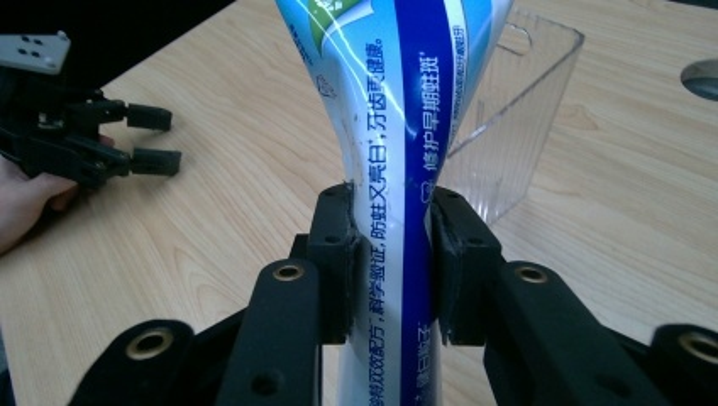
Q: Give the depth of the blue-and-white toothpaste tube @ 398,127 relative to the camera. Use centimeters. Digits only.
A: 7.6
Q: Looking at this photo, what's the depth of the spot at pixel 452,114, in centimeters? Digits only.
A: 7.8
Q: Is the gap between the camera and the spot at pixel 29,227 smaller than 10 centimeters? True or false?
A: false
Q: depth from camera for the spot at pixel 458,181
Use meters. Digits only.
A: 0.169
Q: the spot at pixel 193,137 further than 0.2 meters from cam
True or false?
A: true
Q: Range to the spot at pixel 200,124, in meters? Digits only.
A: 0.386
